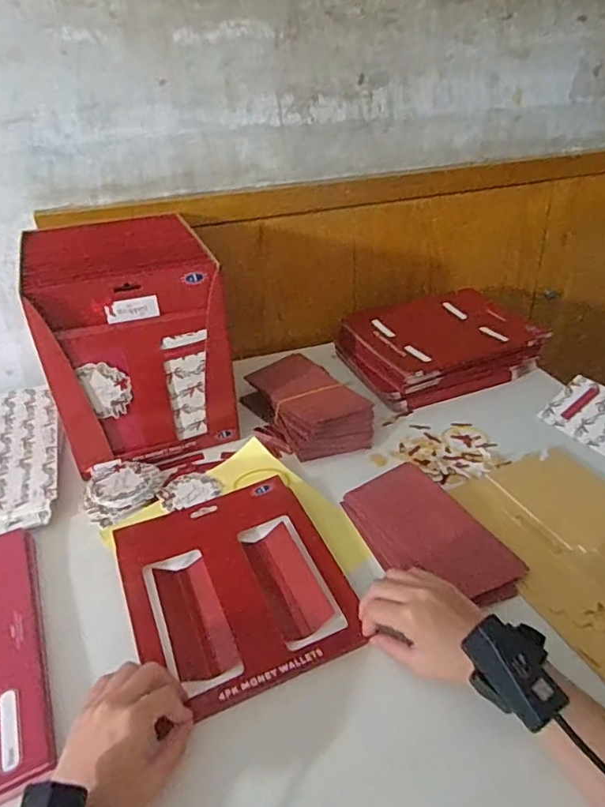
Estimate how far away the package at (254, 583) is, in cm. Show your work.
Endpoints: (138, 656), (338, 564)
True size ~ 21.7 cm
Apparent size = sqrt((338 - 138)**2 + (656 - 564)**2) = 220 px
Focal length ~ 560 px
Distance from the camera = focal length * true size / apparent size = 560 * 21.7 / 220 = 55.2 cm
